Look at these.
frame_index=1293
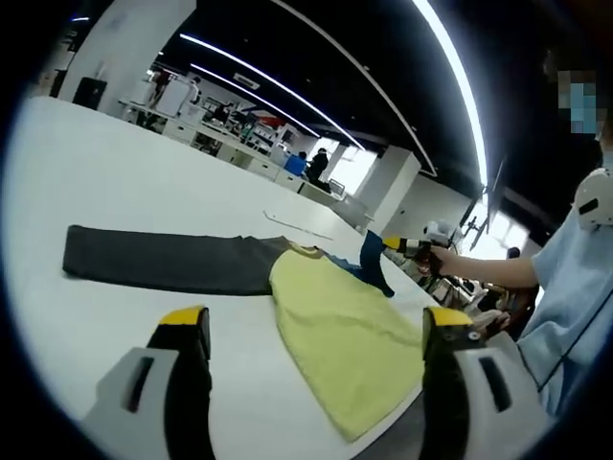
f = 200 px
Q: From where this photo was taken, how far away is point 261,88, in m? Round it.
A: Approx. 4.8 m.
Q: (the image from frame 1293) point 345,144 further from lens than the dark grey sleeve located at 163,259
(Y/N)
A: Y.
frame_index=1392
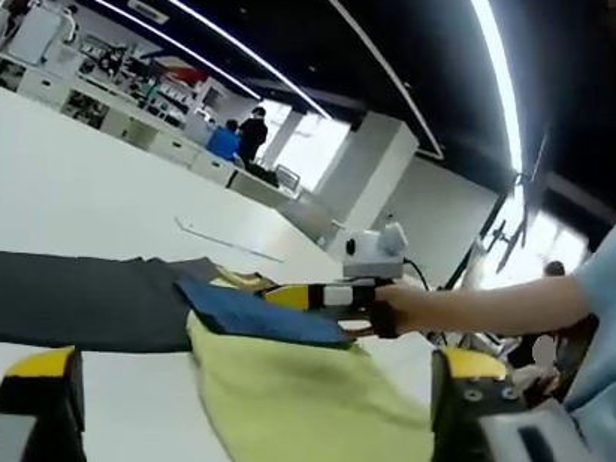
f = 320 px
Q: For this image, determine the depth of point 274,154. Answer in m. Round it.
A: Approx. 5.7 m.
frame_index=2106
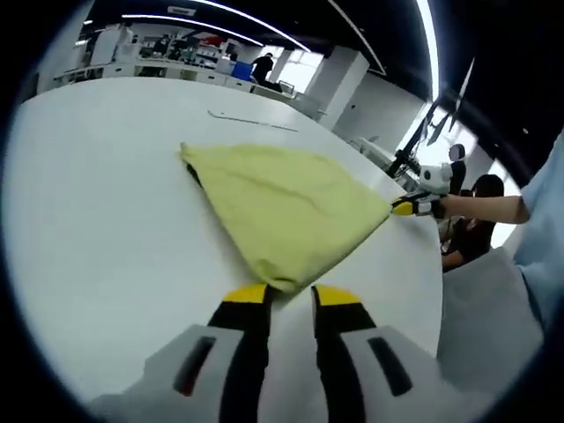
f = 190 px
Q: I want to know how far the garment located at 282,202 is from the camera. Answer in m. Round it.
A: Approx. 0.2 m.
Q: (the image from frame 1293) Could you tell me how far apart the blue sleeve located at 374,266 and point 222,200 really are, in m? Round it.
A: Approx. 0.4 m.
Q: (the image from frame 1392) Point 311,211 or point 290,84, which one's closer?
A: Point 311,211.
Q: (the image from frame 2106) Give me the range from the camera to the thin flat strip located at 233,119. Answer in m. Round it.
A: Approx. 0.4 m.
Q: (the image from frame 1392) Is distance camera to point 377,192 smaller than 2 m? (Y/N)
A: N.
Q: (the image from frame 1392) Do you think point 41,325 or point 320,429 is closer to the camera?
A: Point 41,325.
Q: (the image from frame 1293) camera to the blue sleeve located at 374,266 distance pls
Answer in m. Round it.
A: Approx. 0.5 m.
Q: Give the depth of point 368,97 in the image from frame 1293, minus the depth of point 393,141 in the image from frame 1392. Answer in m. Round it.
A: -1.3 m.
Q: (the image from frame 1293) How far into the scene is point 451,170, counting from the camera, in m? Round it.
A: Approx. 3.7 m.
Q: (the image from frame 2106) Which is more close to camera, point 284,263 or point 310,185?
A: Point 284,263.
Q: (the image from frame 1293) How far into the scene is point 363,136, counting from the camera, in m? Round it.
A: Approx. 5.0 m.
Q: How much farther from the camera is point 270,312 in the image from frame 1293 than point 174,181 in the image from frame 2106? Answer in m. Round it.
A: 0.1 m.
